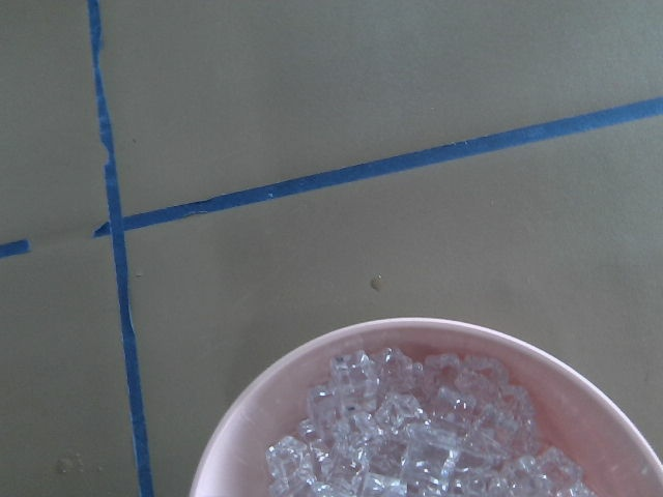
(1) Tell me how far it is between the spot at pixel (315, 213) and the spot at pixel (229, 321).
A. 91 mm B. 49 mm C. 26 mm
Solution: A
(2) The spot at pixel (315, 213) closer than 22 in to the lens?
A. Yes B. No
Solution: A
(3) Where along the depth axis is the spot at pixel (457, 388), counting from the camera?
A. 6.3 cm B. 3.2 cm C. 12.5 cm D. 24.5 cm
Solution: D
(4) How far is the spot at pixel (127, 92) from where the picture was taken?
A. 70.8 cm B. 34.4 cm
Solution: B
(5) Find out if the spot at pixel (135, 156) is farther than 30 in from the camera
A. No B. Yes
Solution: A
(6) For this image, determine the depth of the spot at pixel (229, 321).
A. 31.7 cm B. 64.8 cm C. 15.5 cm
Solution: A
